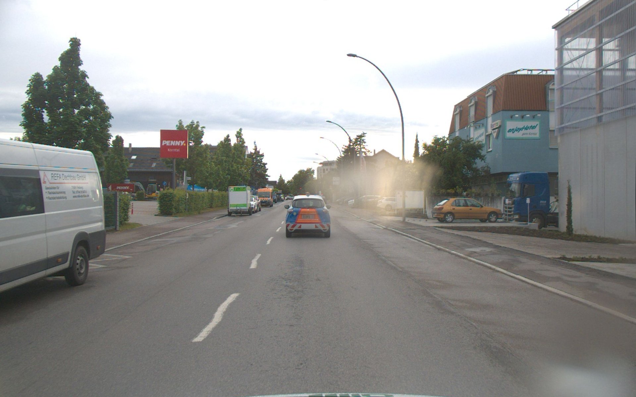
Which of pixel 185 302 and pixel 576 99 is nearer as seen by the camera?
pixel 185 302

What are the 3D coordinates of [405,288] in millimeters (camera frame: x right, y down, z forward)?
(1379, 1485, 8965)

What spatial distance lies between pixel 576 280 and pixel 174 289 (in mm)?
7313

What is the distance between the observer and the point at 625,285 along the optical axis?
366 inches

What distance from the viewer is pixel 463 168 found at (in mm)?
47451

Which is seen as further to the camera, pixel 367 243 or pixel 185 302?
pixel 367 243

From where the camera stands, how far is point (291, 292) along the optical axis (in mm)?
8567

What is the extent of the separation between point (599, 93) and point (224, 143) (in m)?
46.8

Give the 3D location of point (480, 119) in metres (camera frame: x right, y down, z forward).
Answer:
(14.37, -6.60, 49.02)

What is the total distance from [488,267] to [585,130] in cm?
2259

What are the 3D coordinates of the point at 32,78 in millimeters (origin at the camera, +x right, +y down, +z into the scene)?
(-13683, -5238, 25198)

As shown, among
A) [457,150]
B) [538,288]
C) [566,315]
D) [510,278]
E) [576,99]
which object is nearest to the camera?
[566,315]

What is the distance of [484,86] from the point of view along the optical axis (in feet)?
161

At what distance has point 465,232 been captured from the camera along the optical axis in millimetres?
22290

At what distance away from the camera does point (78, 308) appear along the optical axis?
8.00 metres

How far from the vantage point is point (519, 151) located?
43.9m

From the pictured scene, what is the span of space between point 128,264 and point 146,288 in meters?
4.02

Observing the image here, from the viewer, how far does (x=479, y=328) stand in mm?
6339

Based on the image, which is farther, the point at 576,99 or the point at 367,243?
the point at 576,99

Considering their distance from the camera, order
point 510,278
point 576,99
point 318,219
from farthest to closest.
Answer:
point 576,99 > point 318,219 > point 510,278

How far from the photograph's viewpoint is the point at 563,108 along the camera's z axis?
111 ft

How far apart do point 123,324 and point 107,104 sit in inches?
909

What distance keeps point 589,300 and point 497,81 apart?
4108 centimetres
